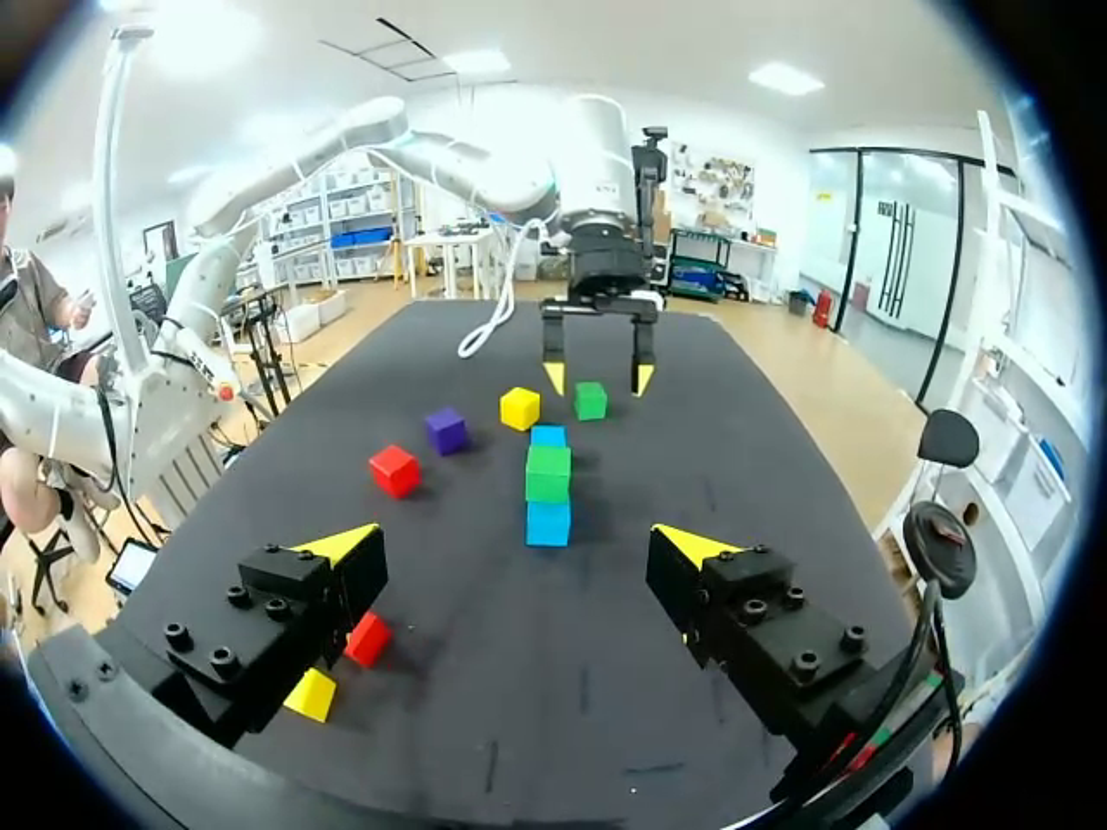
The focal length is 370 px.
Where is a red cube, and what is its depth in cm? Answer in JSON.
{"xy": [393, 467], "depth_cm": 28.3}
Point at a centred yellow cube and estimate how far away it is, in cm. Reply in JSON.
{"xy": [521, 405], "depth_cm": 36.8}
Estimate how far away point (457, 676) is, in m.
0.167
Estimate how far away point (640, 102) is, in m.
3.054
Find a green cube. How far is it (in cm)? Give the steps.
Pixel: (547, 462)
Edge pixels: (548, 446), (548, 502)
Span in pixels = 502 − 446 = 56 px
Actual span ≈ 3.9 cm
Depth = focal length × actual span / span in pixels = 370 × 3.9 / 56 = 25.8 cm
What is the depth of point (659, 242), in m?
3.496
